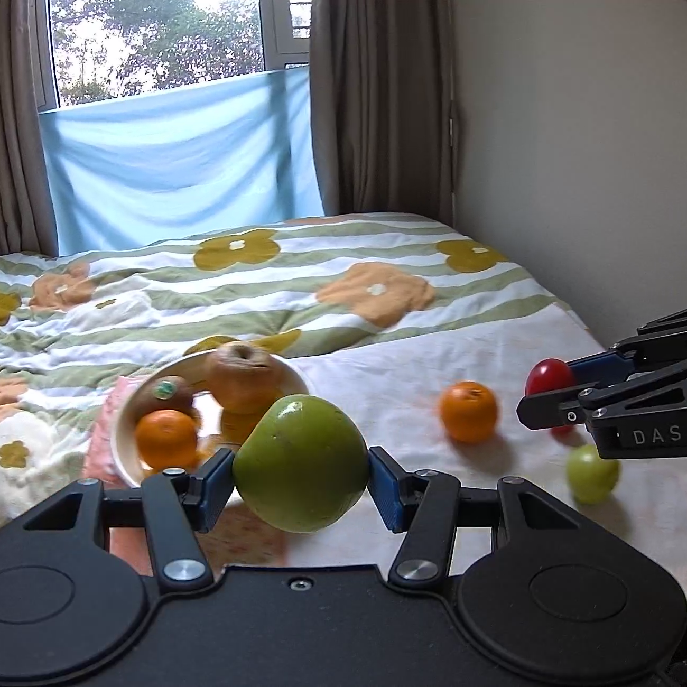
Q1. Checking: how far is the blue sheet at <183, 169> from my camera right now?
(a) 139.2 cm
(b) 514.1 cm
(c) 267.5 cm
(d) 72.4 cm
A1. (a) 139.2 cm

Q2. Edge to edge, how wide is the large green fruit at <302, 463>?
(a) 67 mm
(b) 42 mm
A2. (b) 42 mm

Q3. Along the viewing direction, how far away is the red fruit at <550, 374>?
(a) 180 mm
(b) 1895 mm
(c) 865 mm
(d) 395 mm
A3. (a) 180 mm

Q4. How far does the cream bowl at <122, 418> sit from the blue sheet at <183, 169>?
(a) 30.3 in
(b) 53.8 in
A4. (b) 53.8 in

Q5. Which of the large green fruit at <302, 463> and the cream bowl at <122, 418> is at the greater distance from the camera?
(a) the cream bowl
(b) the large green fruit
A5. (a) the cream bowl

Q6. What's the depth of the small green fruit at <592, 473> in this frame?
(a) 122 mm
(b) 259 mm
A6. (b) 259 mm

